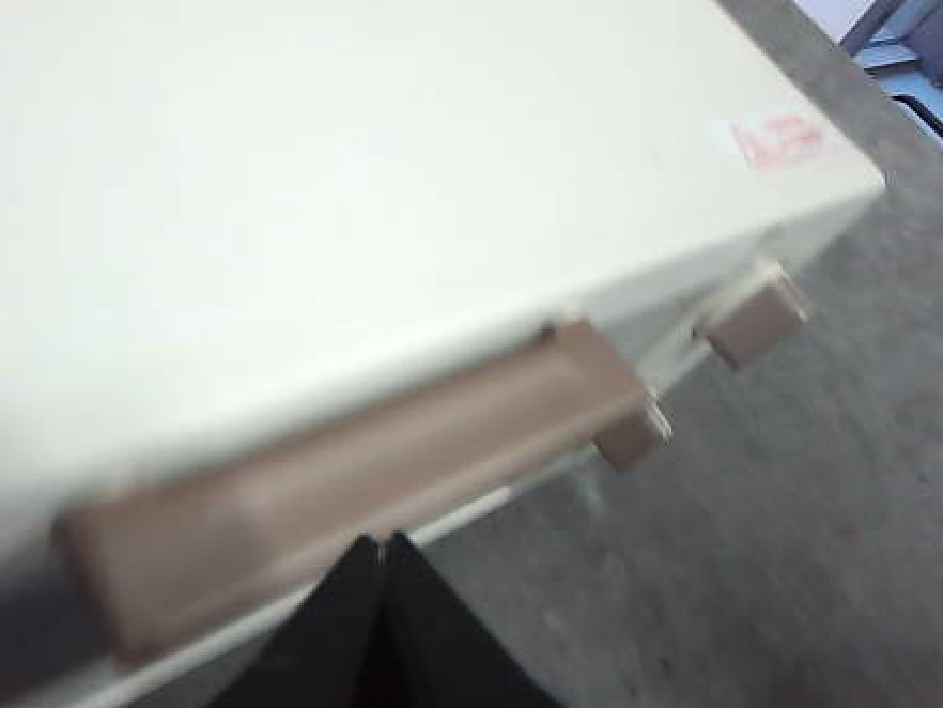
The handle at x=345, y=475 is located 5.9 cm from the end effector's fingertips.
